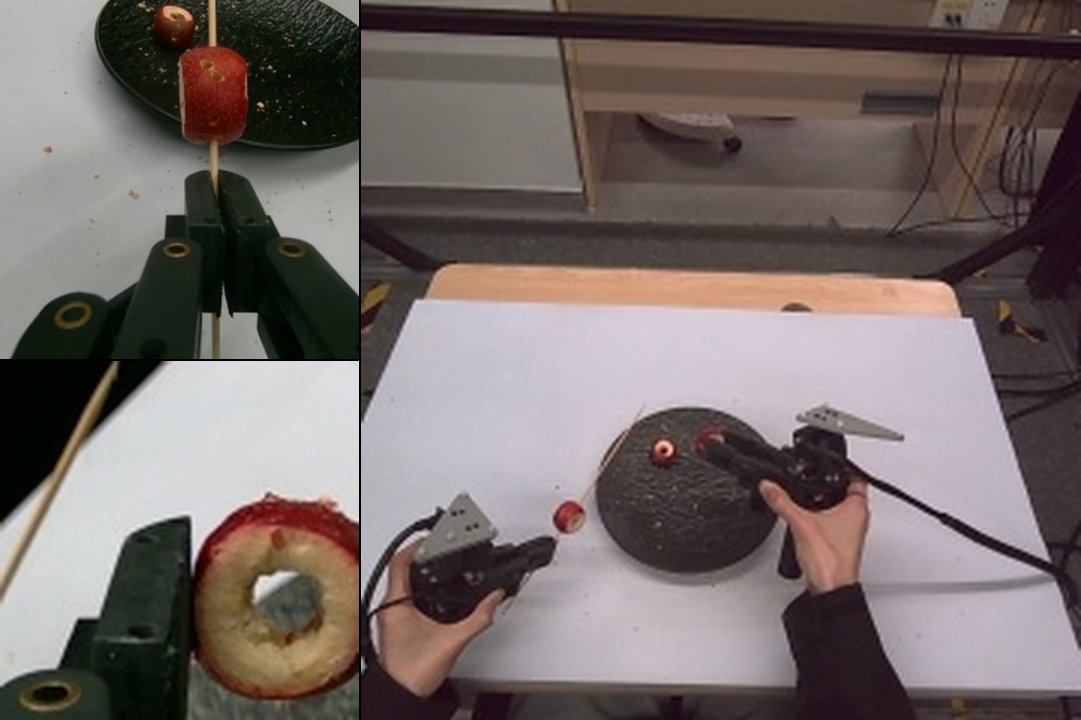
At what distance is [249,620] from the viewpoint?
0.339ft

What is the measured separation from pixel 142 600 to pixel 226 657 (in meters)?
0.023

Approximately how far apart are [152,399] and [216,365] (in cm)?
5.9

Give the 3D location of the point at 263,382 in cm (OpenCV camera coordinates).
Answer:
(5.5, -10.2, 46.8)

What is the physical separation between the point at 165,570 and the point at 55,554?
0.373 metres

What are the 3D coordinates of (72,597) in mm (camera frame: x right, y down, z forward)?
(-58, 31, 404)

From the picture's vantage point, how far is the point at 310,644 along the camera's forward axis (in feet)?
0.335

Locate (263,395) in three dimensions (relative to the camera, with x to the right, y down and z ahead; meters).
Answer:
(0.053, -0.090, 0.451)

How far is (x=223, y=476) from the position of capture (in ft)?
1.330

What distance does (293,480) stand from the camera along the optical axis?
357mm

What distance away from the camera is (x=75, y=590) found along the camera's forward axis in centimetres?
40.8

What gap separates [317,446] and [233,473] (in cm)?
5.3

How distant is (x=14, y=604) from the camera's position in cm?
44.1

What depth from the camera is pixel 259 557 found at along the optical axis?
0.101m

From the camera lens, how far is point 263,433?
41.5 cm

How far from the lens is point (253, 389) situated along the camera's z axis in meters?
0.469
